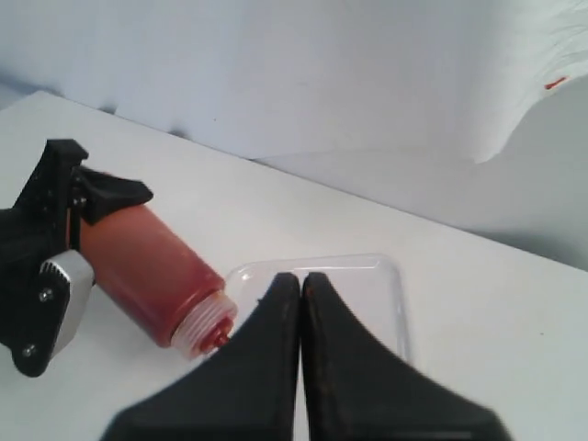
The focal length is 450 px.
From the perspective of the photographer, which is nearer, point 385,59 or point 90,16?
point 385,59

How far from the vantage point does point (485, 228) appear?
50.3 centimetres

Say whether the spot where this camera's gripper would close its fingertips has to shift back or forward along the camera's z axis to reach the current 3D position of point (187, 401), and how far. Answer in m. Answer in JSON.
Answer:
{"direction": "back", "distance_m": 0.061}

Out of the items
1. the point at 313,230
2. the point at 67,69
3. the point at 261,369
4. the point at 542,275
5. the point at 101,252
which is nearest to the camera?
the point at 261,369

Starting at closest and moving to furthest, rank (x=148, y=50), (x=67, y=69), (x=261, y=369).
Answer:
(x=261, y=369), (x=148, y=50), (x=67, y=69)

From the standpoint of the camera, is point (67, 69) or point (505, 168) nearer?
point (505, 168)

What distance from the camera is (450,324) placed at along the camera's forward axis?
0.44 m

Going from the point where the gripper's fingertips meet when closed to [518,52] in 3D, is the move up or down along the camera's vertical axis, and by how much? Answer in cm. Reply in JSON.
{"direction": "up", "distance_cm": 12.8}

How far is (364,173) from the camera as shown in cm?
55.6

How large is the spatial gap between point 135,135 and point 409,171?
1.685 ft

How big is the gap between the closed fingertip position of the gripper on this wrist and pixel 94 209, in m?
0.23

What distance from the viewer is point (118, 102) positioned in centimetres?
81.6

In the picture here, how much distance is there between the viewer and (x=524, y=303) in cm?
44.4

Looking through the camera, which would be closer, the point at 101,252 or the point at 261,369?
the point at 261,369

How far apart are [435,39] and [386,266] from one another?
0.800ft

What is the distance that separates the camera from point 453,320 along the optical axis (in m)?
0.44

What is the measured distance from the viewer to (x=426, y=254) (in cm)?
50.7

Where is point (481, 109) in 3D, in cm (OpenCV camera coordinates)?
(13.0, -6.4, 31.5)

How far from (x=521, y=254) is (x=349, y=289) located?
18.8 cm

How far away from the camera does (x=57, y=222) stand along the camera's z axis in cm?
29.2

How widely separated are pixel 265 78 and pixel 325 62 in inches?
3.94

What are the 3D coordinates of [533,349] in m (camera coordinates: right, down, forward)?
(0.214, 0.131, 0.408)

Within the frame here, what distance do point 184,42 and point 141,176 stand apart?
0.736ft

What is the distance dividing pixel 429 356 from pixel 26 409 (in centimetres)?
38.5

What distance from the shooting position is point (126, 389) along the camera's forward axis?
1.436 ft

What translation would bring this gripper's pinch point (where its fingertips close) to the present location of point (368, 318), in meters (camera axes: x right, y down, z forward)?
(0.074, 0.082, 0.334)

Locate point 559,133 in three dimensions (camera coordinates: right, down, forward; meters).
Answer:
(0.225, -0.058, 0.386)
